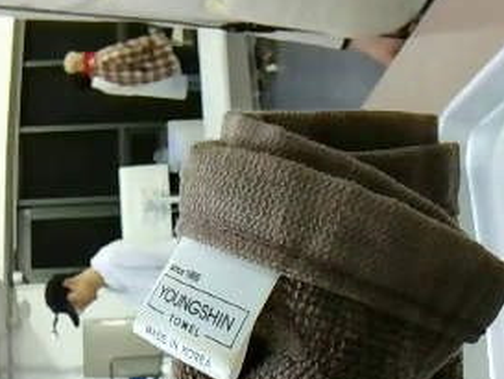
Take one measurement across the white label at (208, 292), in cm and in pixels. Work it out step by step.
Actual size ≈ 2.0 cm
Opposite edges: (181, 360), (224, 254)
Size in pixels = √((224 - 181)² + (360 - 254)²) = 114 px
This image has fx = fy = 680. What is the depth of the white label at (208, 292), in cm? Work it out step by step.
Distance = focal length · actual size / size in pixels = 680 · 2.0 / 114 = 11.9 cm
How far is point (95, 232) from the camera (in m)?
5.317
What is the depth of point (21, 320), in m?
5.185
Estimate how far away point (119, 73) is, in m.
4.710
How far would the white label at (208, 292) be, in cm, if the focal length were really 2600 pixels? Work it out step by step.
Distance = focal length · actual size / size in pixels = 2600 · 2.0 / 114 = 45.6 cm
